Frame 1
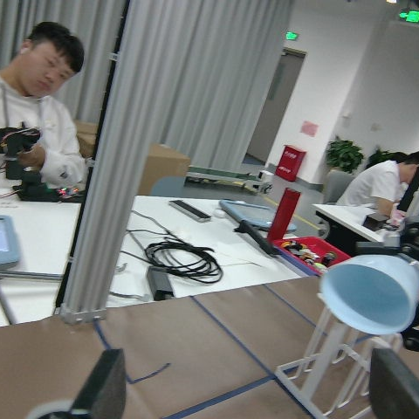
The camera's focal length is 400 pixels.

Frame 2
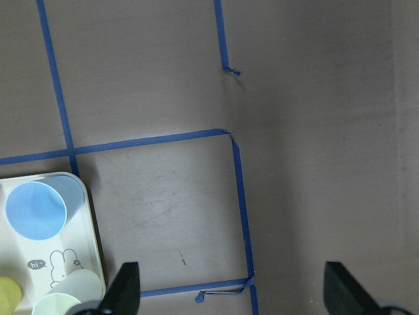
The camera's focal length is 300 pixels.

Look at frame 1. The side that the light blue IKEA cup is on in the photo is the right.
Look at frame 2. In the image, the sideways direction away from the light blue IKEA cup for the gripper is right.
